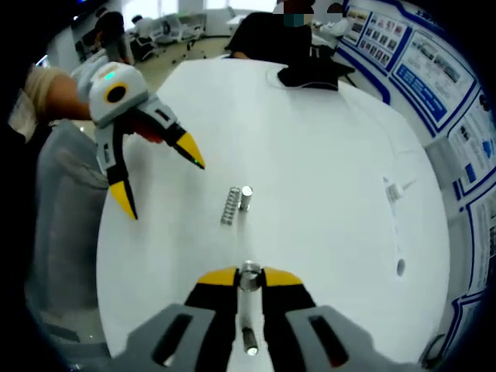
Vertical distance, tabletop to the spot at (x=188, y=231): 0.0cm
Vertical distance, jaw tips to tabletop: 8.3cm
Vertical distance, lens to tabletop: 22.1cm
